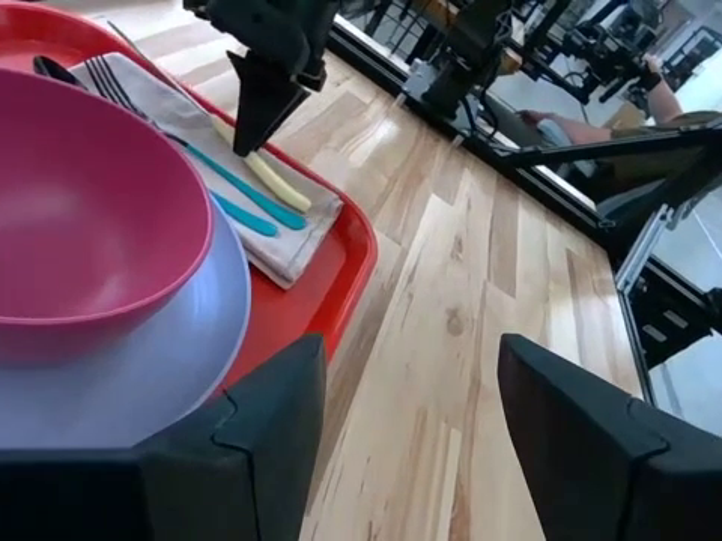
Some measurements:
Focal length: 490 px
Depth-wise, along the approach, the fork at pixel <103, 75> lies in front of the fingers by 0.32 m.
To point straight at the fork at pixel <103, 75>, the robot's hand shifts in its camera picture up.
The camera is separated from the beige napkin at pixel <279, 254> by 0.36 m.
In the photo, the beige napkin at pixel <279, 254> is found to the left of the gripper.
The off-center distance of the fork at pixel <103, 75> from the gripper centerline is 0.23 m to the left.
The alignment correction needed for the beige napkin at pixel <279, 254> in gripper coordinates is 0.08 m to the left and 0.05 m down.
